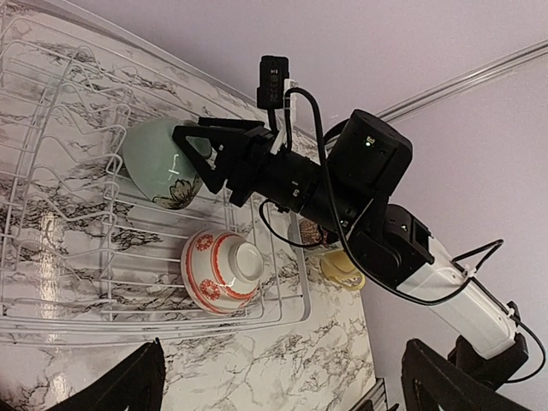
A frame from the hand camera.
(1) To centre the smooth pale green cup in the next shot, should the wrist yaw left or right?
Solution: left
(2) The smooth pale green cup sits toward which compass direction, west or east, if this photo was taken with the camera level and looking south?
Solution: east
